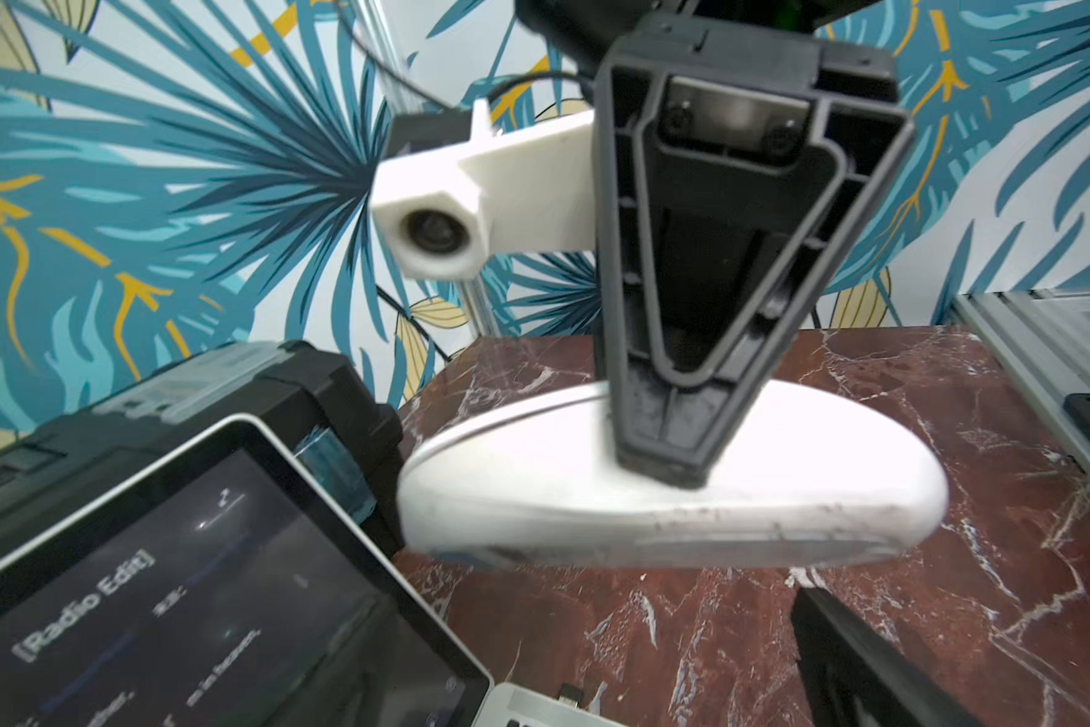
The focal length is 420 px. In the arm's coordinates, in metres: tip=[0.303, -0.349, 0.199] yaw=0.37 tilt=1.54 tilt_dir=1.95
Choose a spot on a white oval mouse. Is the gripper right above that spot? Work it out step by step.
White oval mouse: at (554, 477)
Spot straight below the gripper: (594, 604)
Offset right in the image ≈ 0.002 m
Offset up in the image ≈ -0.006 m (measured in the arm's xy plane; from this camera angle, the point appears above the landing spot)
Image right, in the arm's axes = (cos(yaw), sin(yaw)) = (cos(0.37), sin(0.37)) = (0.932, 0.362)
Image up, in the arm's axes = (-sin(yaw), cos(yaw)) = (-0.362, 0.932)
Move = offset right × image right + offset up × image up = 0.002 × (0.932, 0.362) + (-0.006) × (-0.362, 0.932) = (0.004, -0.005) m
Target = tip + move = (0.303, -0.349) + (0.004, -0.005) = (0.307, -0.354) m
Distance to move = √(0.004² + (-0.005)²) = 0.006 m
Lined up (within 0.02 m)? 0.006 < 0.02, so yes
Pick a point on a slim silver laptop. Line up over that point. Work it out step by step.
Slim silver laptop: at (208, 612)
Spot straight below the gripper: (594, 604)
Offset right in the image ≈ -0.165 m
Offset up in the image ≈ 0.042 m
Image right, in the arm's axes = (cos(yaw), sin(yaw)) = (cos(0.37), sin(0.37)) = (0.932, 0.362)
Image up, in the arm's axes = (-sin(yaw), cos(yaw)) = (-0.362, 0.932)
Move = offset right × image right + offset up × image up = -0.165 × (0.932, 0.362) + 0.042 × (-0.362, 0.932) = (-0.169, -0.021) m
Target = tip + move = (0.303, -0.349) + (-0.169, -0.021) = (0.134, -0.370) m
Distance to move = √((-0.169)² + (-0.021)²) = 0.170 m
Lined up to begin with (within 0.02 m)? 0.170 ≥ 0.02, so no
